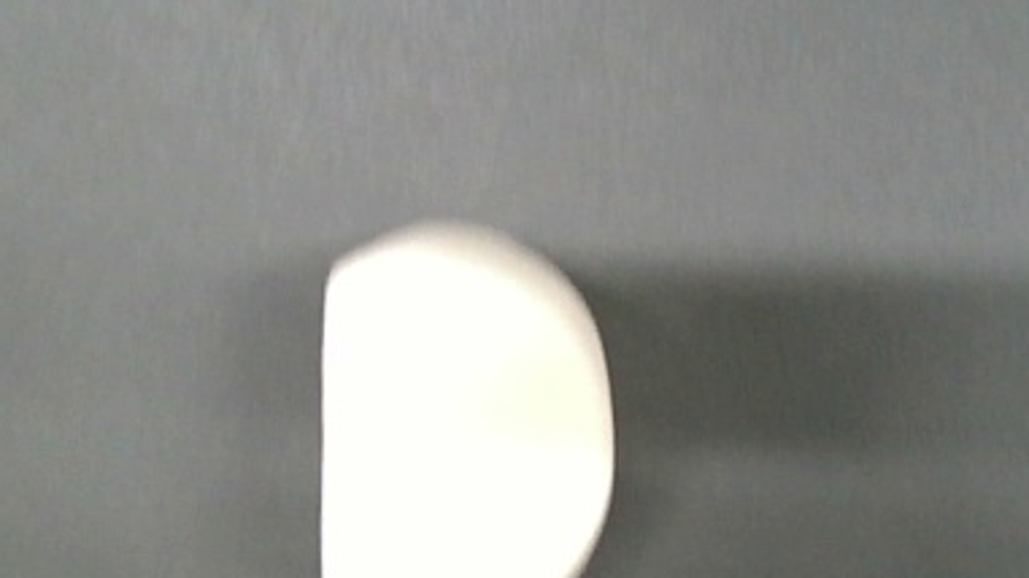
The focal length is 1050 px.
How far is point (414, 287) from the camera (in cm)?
14.9
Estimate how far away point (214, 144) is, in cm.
16.9
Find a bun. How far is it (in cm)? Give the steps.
Position in the image: (465, 441)
Opposite edges: (323, 441), (615, 445)
Size in pixels = sqrt((615 - 323)^2 + (445 - 441)^2) = 292 px
True size ≈ 4.3 cm
Depth = focal length * true size / size in pixels = 1050 * 4.3 / 292 = 15.5 cm
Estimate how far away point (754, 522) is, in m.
0.184
